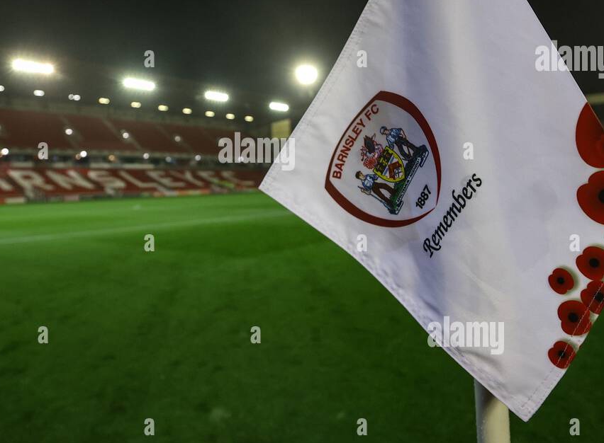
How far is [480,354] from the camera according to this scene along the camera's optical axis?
88 centimetres

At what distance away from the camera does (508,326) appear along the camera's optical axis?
86 centimetres

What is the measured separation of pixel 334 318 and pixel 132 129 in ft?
138

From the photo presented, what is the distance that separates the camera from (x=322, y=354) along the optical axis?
9.97ft

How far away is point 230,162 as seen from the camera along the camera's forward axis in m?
47.7

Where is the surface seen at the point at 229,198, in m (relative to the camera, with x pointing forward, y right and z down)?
(25.67, -4.76, -1.53)

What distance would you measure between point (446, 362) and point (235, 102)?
122 ft

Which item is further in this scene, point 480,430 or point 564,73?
point 480,430

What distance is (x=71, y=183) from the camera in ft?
95.8

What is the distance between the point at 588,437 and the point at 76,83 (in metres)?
35.5

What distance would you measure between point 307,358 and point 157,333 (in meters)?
1.27

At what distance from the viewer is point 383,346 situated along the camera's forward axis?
3194 mm

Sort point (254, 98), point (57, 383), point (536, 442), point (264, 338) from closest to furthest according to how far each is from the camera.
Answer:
1. point (536, 442)
2. point (57, 383)
3. point (264, 338)
4. point (254, 98)

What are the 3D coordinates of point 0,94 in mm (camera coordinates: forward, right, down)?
(31076, -25862, -10863)

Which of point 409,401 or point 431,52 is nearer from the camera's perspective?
point 431,52

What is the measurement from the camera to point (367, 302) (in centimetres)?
424

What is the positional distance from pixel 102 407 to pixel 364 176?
2143 mm

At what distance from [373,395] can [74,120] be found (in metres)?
42.1

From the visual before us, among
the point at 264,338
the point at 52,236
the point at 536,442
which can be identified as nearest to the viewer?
the point at 536,442

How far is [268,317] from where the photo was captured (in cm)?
377

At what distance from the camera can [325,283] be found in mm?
4976

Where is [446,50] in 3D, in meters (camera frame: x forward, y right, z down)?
(0.87, 0.31, -0.37)

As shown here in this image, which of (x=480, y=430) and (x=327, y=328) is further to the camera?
(x=327, y=328)
